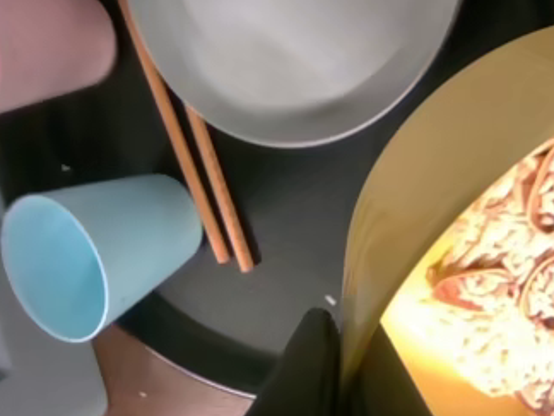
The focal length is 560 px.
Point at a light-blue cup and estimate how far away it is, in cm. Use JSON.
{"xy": [98, 238], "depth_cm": 25.7}
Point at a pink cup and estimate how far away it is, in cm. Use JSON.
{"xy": [7, 40], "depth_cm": 26.3}
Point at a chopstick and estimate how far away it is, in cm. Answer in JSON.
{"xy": [200, 134], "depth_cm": 31.5}
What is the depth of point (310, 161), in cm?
29.2
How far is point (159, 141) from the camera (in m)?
0.338
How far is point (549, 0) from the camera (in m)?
0.220
